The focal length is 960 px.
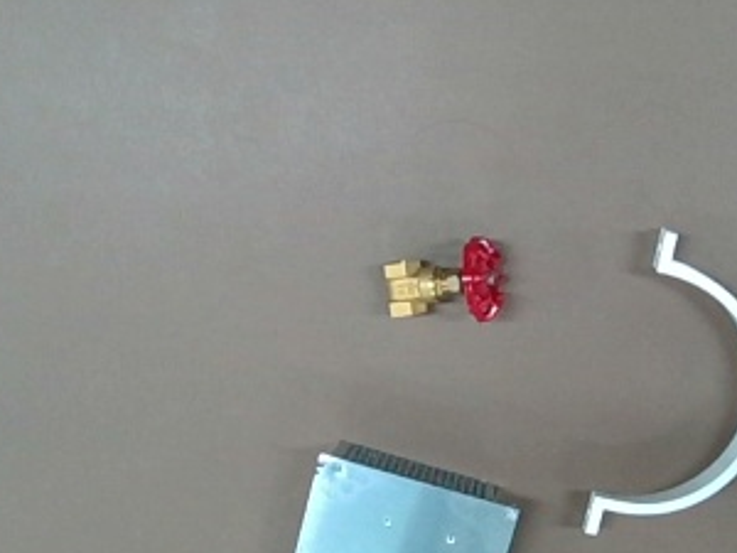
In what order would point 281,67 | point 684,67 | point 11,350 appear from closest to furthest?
point 684,67 < point 281,67 < point 11,350

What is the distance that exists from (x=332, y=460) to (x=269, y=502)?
0.07m

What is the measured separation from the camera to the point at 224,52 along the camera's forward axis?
0.62m

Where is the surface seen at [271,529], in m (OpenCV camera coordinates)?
(-0.065, 0.172, 0.647)

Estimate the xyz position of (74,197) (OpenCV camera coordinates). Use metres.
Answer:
(-0.192, -0.051, 0.645)

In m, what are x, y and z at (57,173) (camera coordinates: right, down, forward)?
(-0.203, -0.067, 0.645)

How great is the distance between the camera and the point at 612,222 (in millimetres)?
593

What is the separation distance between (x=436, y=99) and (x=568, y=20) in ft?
0.31

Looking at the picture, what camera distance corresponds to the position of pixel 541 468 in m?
0.61

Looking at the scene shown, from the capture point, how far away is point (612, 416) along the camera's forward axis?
0.60 meters

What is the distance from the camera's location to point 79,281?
650mm

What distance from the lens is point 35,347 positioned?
2.164 feet

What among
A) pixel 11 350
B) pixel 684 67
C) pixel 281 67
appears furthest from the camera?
pixel 11 350

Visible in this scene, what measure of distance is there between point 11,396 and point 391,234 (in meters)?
0.28

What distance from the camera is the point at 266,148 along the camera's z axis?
0.62 m

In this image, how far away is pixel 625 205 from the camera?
59.1cm

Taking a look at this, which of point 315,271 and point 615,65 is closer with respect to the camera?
point 615,65

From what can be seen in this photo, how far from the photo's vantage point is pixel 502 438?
2.025 ft

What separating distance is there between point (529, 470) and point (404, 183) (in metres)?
0.20

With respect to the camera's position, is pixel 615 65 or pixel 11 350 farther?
pixel 11 350

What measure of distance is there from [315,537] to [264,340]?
0.13 metres

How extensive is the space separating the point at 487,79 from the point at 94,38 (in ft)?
0.83
